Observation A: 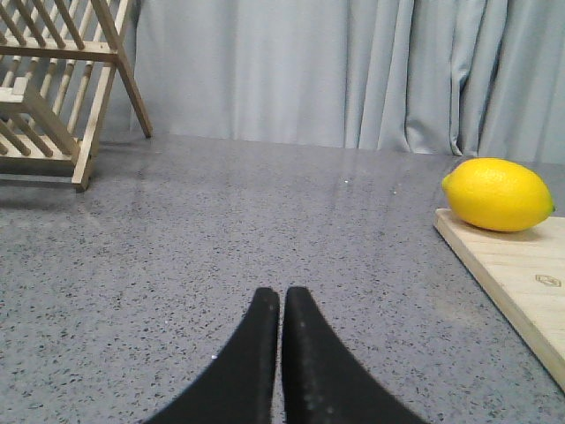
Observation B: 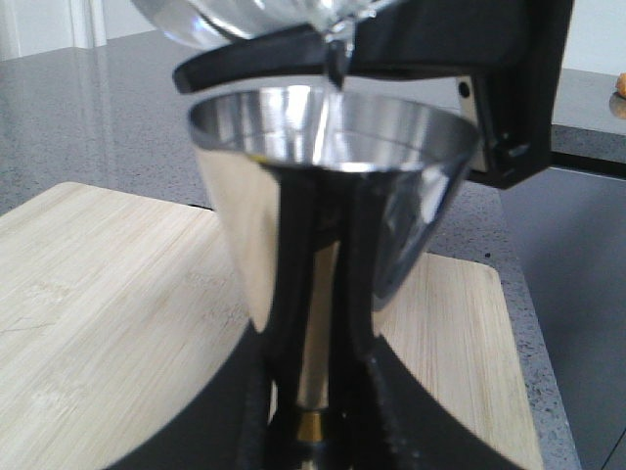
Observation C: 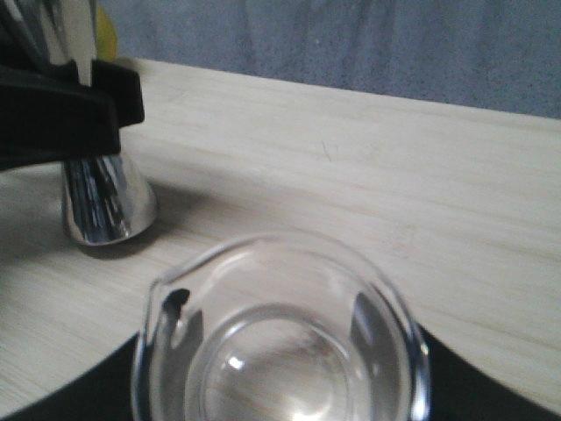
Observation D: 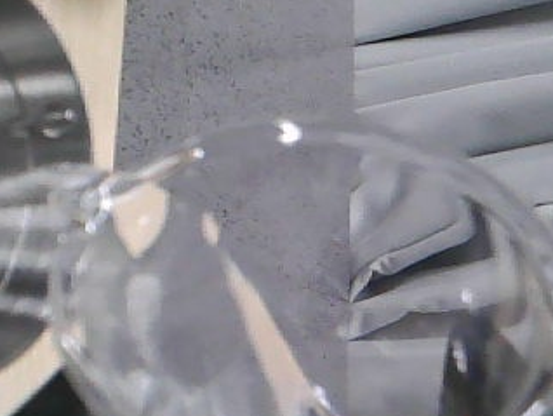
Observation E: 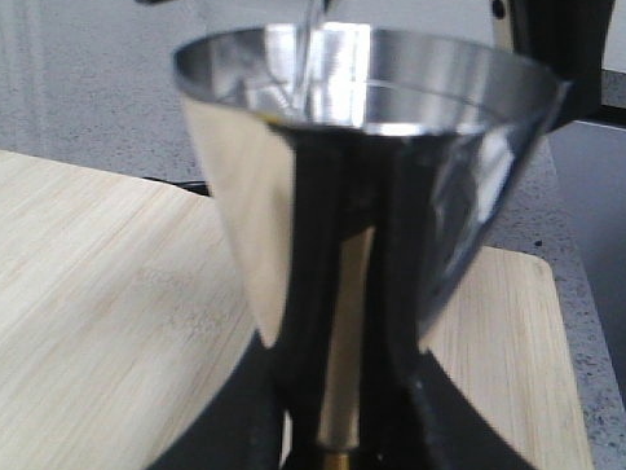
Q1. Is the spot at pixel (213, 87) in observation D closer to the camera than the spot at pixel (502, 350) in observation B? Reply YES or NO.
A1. NO

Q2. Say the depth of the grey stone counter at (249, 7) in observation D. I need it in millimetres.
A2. 495 millimeters

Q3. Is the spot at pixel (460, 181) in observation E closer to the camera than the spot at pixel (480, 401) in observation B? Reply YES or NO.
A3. YES

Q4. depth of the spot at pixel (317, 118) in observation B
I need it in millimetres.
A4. 112 millimeters

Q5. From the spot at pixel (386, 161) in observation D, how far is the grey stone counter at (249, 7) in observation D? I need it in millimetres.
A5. 391 millimeters

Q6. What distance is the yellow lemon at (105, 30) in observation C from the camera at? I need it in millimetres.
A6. 300 millimeters

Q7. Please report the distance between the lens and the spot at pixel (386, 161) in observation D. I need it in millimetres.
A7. 121 millimeters

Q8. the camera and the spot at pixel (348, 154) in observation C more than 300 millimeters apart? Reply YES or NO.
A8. NO

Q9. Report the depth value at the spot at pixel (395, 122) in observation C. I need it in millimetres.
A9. 255 millimeters

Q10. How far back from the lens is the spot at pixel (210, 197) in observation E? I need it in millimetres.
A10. 299 millimeters

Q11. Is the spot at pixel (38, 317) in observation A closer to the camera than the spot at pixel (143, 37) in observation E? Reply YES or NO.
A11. YES

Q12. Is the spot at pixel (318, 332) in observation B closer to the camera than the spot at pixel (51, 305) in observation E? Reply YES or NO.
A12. YES

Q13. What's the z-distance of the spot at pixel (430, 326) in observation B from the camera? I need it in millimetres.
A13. 227 millimeters

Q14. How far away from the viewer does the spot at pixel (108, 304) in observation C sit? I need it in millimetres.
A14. 163 millimeters

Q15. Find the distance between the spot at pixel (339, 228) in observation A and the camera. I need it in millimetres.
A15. 427 millimeters

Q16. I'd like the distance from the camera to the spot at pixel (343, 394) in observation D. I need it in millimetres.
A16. 102 millimeters

